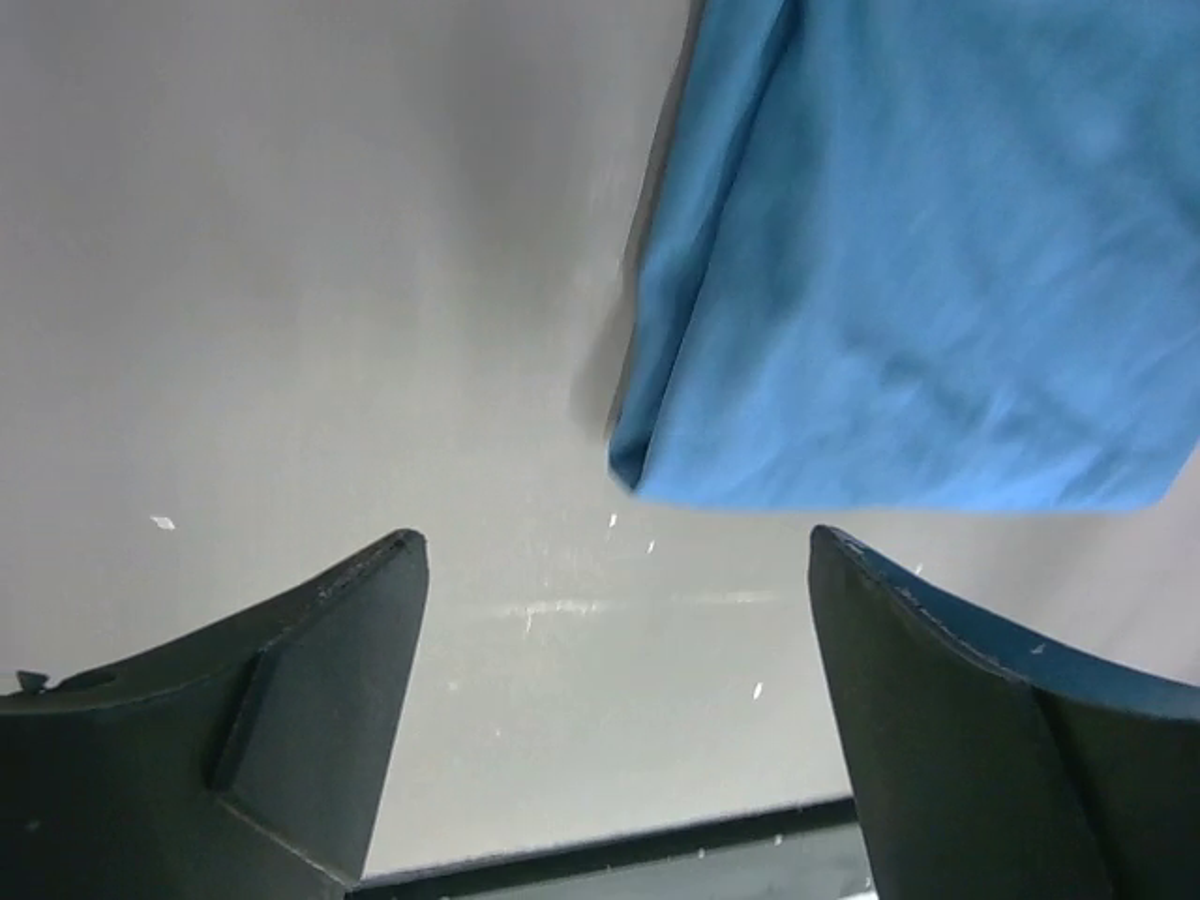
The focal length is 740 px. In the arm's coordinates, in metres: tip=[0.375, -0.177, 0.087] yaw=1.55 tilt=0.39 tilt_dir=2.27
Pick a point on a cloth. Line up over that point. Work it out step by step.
Cloth: at (919, 280)
Going straight down, the gripper lands at: (543, 382)
Gap right in the picture ≈ 0.087 m
Gap up in the picture ≈ 0.033 m
Picture right, in the arm's axes = (cos(yaw), sin(yaw)) = (cos(1.55), sin(1.55)) = (0.021, 1.000)
Picture up, in the arm's axes = (-sin(yaw), cos(yaw)) = (-1.000, 0.021)
Move = gap right · picture right + gap up · picture up = 0.087 · (0.021, 1.000) + 0.033 · (-1.000, 0.021) = (-0.031, 0.088) m
Target = tip + move = (0.375, -0.177) + (-0.031, 0.088) = (0.344, -0.089) m
Distance to move = √((-0.031)² + 0.088²) = 0.093 m
Already lined up (within 0.02 m)? 0.093 ≥ 0.02, so no
